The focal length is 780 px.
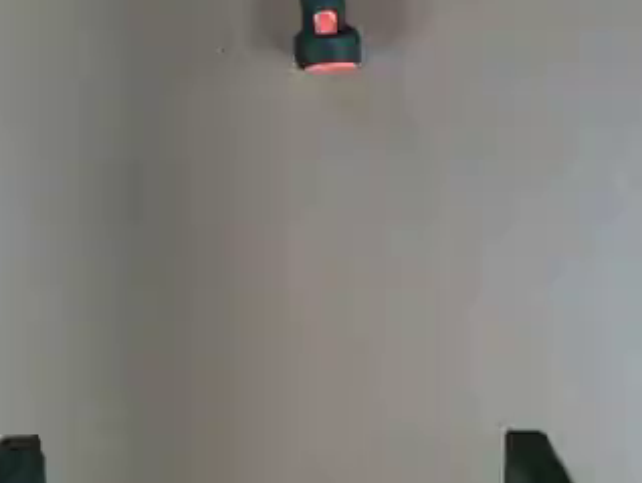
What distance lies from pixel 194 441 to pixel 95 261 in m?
0.176

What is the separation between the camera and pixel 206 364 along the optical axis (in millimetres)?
667

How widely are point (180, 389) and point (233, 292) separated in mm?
96

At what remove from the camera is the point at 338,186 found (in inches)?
24.81

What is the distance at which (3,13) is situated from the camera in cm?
59.2

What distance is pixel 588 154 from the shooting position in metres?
0.626

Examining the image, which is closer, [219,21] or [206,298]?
[219,21]

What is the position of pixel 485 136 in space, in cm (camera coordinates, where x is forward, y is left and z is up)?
(62.1, -13.2, 8.5)

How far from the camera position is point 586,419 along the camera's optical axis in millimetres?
684

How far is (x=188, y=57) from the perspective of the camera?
603 millimetres

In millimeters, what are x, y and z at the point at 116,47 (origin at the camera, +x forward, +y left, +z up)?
(600, 160, 152)

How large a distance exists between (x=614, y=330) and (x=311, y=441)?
0.272 m

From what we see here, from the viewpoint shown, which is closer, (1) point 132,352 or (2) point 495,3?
(2) point 495,3

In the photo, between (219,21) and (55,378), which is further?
(55,378)

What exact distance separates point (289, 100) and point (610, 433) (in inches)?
15.57

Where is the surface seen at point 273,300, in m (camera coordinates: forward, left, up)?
(0.653, 0.039, -0.047)

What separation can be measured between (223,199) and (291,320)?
116mm

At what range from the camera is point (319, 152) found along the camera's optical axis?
62.3cm

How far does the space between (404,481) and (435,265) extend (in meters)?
0.194

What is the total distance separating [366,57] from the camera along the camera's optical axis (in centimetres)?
60.4

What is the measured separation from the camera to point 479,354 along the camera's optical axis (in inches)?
26.29
